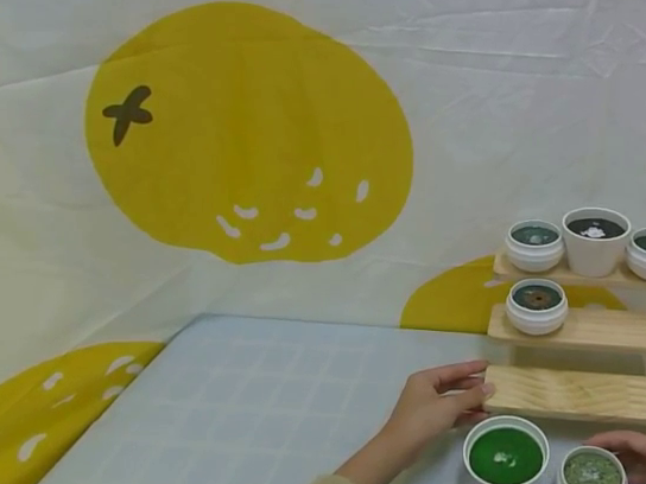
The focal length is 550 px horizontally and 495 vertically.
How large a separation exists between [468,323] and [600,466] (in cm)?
26.0

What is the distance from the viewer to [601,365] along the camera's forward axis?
1.940ft

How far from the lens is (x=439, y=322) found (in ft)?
2.31

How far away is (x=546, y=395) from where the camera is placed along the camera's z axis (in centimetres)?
50.9

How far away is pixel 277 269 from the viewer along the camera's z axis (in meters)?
0.72

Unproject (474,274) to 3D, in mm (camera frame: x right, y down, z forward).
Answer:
(174, 45, 635)

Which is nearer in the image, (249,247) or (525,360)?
(525,360)

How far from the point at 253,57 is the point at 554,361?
1.602ft

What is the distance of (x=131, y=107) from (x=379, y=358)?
1.295ft

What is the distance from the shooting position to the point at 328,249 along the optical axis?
2.211 ft

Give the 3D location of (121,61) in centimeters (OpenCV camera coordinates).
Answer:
(-17.5, -18.4, 56.3)

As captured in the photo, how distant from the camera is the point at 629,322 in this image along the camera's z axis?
0.52m

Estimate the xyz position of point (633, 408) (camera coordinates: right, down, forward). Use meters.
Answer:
(0.287, 0.180, 0.478)

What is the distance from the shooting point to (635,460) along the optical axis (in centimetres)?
46.6

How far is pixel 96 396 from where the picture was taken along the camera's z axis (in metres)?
0.69

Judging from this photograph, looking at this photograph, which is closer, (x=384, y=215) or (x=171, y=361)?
(x=384, y=215)

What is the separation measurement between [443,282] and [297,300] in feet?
0.62

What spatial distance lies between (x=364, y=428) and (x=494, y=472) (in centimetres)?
16.7

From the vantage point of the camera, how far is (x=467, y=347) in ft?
2.26

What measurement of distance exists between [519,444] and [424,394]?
3.90 inches
